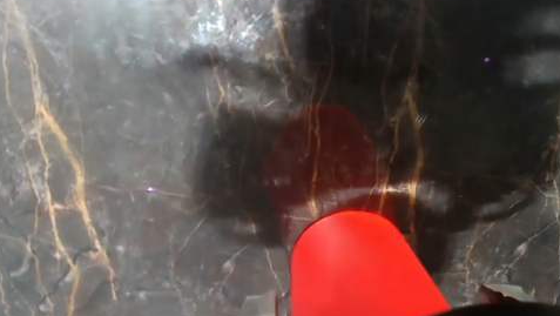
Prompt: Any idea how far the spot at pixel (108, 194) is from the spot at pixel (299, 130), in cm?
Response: 8.7

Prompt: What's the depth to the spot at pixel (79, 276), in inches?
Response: 9.9

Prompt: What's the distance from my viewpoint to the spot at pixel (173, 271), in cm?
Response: 25.4

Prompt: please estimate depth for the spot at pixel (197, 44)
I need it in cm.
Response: 20.3

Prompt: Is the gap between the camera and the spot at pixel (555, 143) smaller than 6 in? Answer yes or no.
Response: No

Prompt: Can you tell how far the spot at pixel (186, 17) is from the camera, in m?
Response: 0.198

